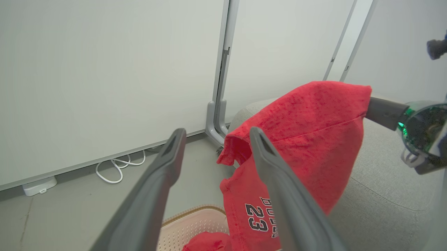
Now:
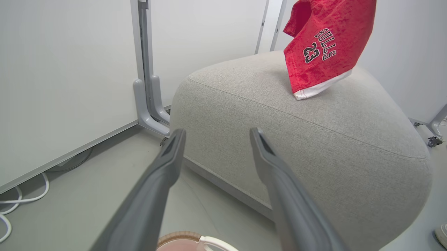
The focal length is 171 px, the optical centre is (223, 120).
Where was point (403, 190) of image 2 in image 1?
[386, 229]
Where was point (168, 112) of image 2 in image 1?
[227, 127]
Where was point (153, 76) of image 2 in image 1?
[222, 99]
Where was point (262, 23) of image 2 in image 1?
[332, 60]
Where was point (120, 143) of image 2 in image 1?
[190, 142]
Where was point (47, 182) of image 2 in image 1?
[144, 156]
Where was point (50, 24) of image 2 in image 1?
[172, 65]
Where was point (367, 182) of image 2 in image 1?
[356, 214]
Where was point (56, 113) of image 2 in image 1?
[161, 115]
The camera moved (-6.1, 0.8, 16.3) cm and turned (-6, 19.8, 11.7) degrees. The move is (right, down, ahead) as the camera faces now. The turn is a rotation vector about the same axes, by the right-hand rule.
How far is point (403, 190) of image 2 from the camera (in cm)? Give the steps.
In image 1: (386, 229)
Lens distortion: too large to triangulate
Estimated depth: about 24.4 cm
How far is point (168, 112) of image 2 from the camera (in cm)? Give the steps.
In image 1: (227, 127)
Lens distortion: small
Without the rotation = (227, 127) rotated by (6, -19.8, -11.7) degrees = (166, 114)
Disparity in x = 166 - 168 = -2 px, too small to triangulate
Estimated depth: about 84.7 cm
